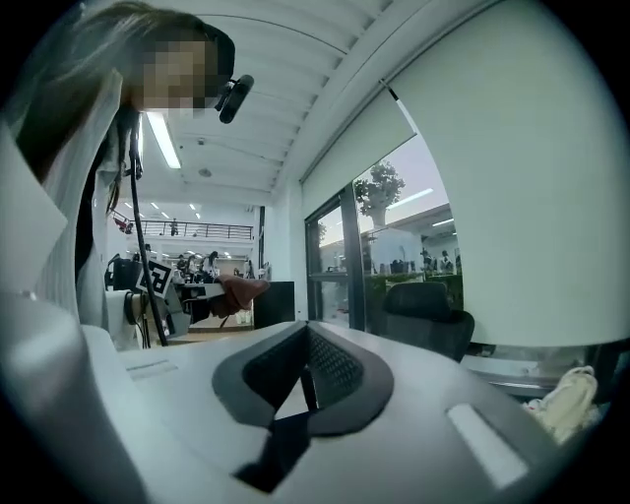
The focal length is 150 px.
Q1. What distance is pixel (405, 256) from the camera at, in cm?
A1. 91.8

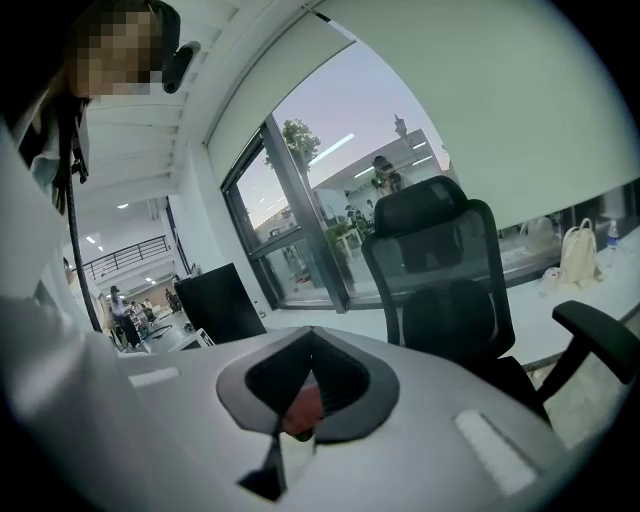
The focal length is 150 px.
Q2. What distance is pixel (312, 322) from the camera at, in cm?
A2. 112.9

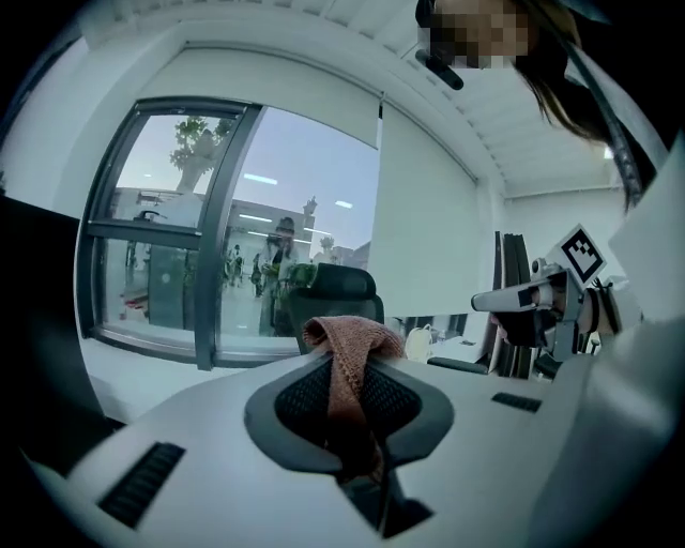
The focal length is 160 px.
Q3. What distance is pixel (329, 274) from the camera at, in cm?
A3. 74.9

